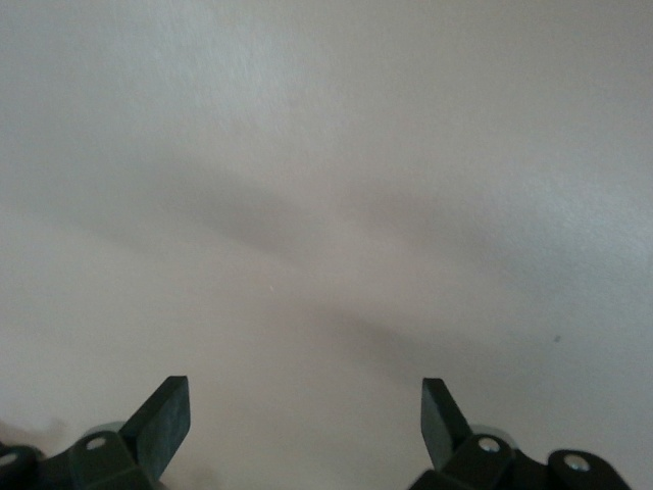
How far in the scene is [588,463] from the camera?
0.309ft

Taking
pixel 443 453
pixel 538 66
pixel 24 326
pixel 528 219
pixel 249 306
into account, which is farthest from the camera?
pixel 24 326

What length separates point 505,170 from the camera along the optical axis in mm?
250

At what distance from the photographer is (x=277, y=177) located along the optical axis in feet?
0.866

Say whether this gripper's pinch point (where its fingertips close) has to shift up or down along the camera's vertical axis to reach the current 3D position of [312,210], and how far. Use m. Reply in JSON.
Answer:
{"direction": "up", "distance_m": 0.088}

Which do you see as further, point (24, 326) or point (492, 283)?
point (24, 326)

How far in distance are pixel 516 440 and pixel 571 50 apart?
10.65 inches

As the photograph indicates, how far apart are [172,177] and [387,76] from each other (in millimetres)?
156

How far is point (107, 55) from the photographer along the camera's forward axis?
9.98 inches

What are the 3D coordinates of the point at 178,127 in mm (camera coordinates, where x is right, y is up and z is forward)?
(-101, 81, 261)

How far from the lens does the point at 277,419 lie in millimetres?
312

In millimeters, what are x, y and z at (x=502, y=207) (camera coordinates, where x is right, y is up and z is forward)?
(112, 27, 256)

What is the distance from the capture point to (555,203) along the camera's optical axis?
0.252 m

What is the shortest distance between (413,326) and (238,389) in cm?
14.5

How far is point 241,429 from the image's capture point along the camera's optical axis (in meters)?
0.317

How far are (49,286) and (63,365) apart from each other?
6.9 centimetres

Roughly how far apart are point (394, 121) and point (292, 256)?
0.368 feet

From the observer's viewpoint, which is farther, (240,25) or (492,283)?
(492,283)

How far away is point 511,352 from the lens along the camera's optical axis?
281 mm

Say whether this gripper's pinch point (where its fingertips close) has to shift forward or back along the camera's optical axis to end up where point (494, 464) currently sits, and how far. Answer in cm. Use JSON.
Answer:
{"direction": "back", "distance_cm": 6.8}

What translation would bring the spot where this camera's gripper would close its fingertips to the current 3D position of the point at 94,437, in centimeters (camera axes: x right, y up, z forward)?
(-5.2, 1.2, -6.0)

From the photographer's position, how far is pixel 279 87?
0.249 metres

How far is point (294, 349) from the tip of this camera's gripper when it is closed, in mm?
133

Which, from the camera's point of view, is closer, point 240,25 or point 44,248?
point 240,25

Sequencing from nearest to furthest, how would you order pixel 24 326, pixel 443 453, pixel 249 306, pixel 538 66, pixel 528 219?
pixel 443 453, pixel 538 66, pixel 528 219, pixel 249 306, pixel 24 326

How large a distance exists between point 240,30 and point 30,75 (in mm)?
146

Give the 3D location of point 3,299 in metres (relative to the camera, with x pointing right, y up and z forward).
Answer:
(-0.255, -0.039, 0.307)
